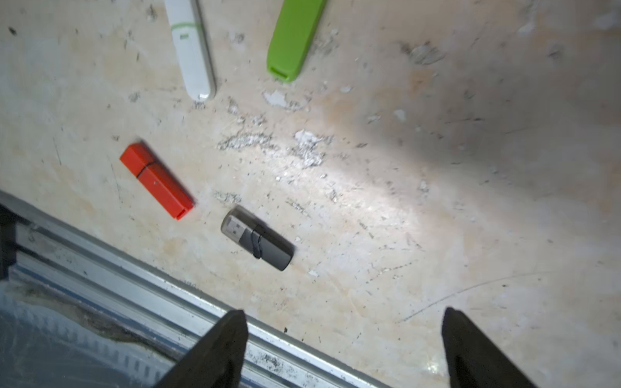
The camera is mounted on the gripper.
Q1. What's the extra depth of the metal rail at (117,271) beyond point (447,304)?
1) 71 millimetres 2) 247 millimetres 3) 38 millimetres 4) 132 millimetres
A1. 1

Q2. How far does point (352,373) lie from the point of view of this shot?
1) 403 millimetres 2) 223 millimetres
A2. 2

Q3. Identify the one closer to the camera: point (26,362) or point (264,34).
1) point (26,362) 2) point (264,34)
A3. 2

Q4. distance camera point (128,169)
1) 203 millimetres 2) 116 millimetres 3) 353 millimetres
A4. 1

Q5. please estimate depth for point (221,289)
1) 225 millimetres 2) 412 millimetres 3) 756 millimetres
A5. 1

